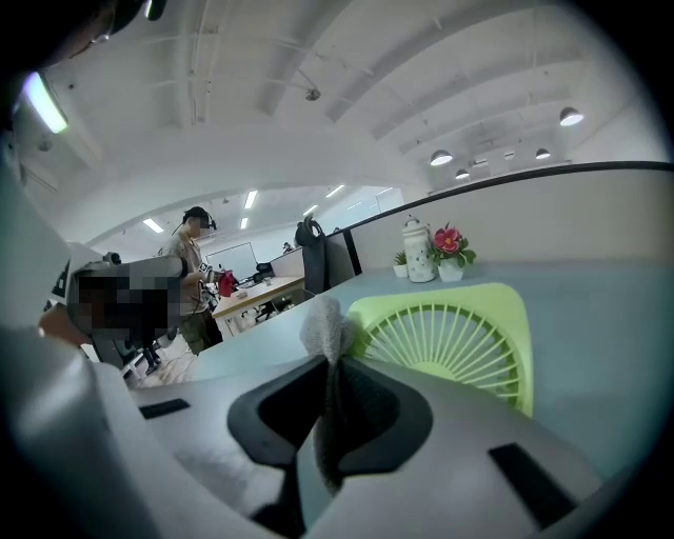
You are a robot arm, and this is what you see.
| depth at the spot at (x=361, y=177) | 313.0 centimeters |
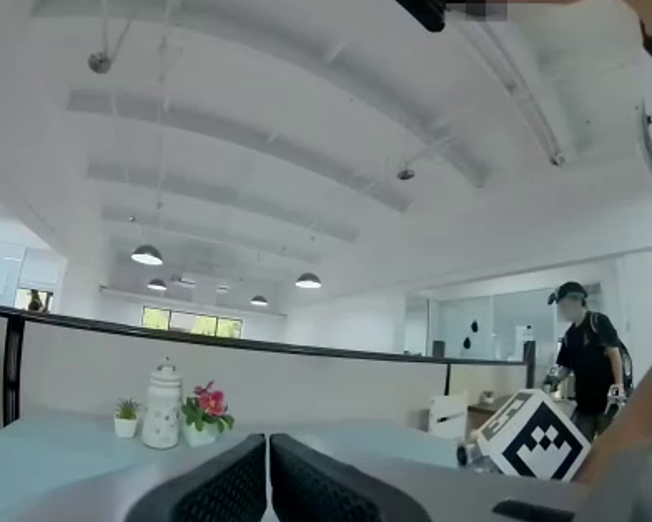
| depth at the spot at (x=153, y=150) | 309.3 centimeters |
